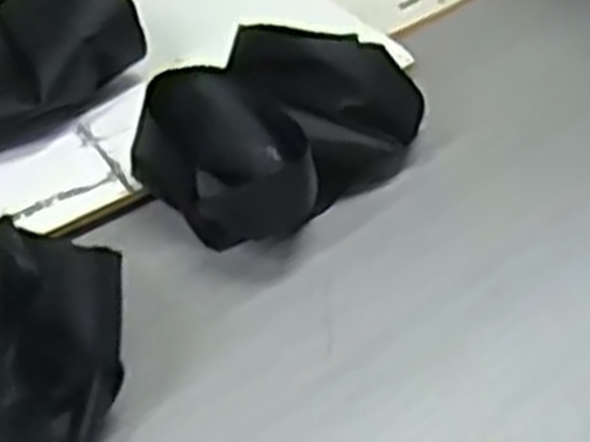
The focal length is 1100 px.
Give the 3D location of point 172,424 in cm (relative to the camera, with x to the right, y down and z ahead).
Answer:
(-6.8, 11.4, 60.9)

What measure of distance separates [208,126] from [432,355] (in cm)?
19.9

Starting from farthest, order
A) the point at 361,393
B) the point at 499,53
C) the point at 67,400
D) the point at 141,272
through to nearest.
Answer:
the point at 499,53 → the point at 141,272 → the point at 361,393 → the point at 67,400

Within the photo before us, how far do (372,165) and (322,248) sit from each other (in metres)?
0.07

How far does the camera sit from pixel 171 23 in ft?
2.88

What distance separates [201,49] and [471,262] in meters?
0.29

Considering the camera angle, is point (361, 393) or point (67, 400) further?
point (361, 393)

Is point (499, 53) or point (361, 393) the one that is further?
point (499, 53)

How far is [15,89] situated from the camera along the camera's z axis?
2.469 feet

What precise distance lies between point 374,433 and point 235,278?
5.84 inches

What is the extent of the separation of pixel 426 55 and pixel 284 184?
0.24 meters

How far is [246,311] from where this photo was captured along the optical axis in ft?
2.22

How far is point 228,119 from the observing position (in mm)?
689

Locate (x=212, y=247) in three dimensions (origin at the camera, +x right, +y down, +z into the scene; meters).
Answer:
(-0.054, 0.017, 0.715)

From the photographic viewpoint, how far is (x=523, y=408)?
1.980 ft

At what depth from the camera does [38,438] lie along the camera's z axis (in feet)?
1.80

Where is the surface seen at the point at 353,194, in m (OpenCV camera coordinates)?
(0.039, -0.018, 0.740)

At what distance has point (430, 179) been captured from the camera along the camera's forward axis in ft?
2.43

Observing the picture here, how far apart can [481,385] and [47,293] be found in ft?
0.82

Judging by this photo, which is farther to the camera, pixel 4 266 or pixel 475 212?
pixel 475 212

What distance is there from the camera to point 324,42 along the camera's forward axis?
29.39 inches

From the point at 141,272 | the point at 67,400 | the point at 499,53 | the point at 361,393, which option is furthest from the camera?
the point at 499,53

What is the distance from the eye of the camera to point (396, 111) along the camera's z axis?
73.7 centimetres
